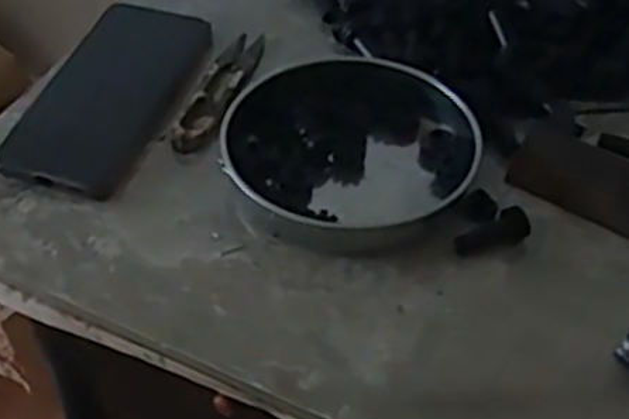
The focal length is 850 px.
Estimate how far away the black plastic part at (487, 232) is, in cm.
44.4
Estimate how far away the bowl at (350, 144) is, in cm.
47.7
